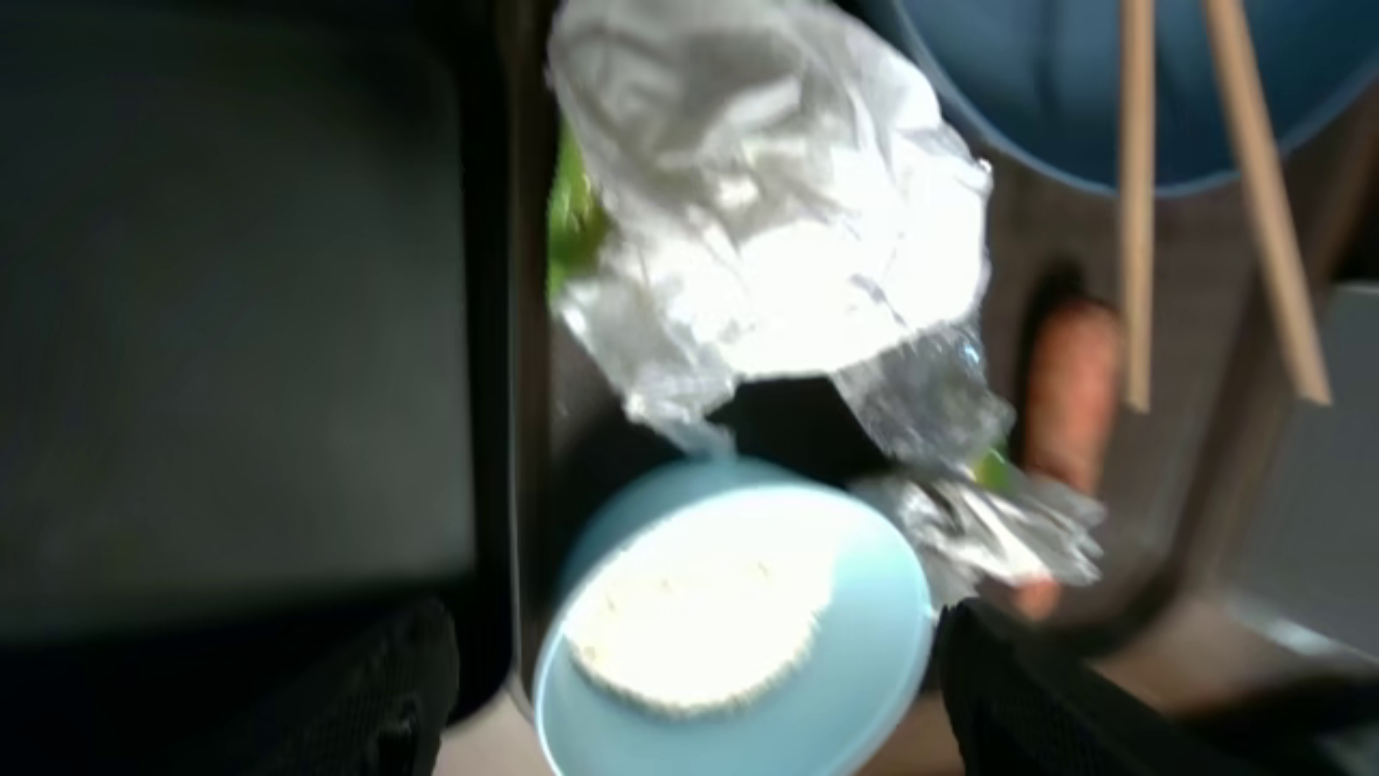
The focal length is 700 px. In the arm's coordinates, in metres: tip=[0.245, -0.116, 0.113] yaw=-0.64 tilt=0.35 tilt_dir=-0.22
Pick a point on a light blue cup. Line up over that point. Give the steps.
Light blue cup: pixel (815, 725)
Spot straight below the gripper: (560, 383)
Offset right in the image ≈ 0.077 m
Offset up in the image ≈ -0.121 m
Image right, in the arm's axes = (cos(yaw), sin(yaw)) = (cos(-0.64), sin(-0.64)) = (0.802, -0.597)
Image up, in the arm's axes = (-sin(yaw), cos(yaw)) = (0.597, 0.802)
Move = offset right · image right + offset up · image up = 0.077 · (0.802, -0.597) + (-0.121) · (0.597, 0.802) = (-0.010, -0.143) m
Goal = tip + move = (0.245, -0.116) + (-0.010, -0.143) = (0.235, -0.259) m
Length of the move = √((-0.010)² + (-0.143)²) = 0.143 m
Already lined up (within 0.02 m)? 0.143 ≥ 0.02, so no
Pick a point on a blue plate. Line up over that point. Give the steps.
Blue plate: pixel (1018, 57)
Spot straight below the gripper: (560, 383)
Offset right in the image ≈ 0.142 m
Offset up in the image ≈ 0.093 m
Image right, in the arm's axes = (cos(yaw), sin(yaw)) = (cos(-0.64), sin(-0.64)) = (0.802, -0.597)
Image up, in the arm's axes = (-sin(yaw), cos(yaw)) = (0.597, 0.802)
Move = offset right · image right + offset up · image up = 0.142 · (0.802, -0.597) + 0.093 · (0.597, 0.802) = (0.169, -0.010) m
Goal = tip + move = (0.245, -0.116) + (0.169, -0.010) = (0.414, -0.126) m
Length of the move = √(0.169² + (-0.010)²) = 0.169 m
Already lined up (within 0.02 m)? 0.169 ≥ 0.02, so no
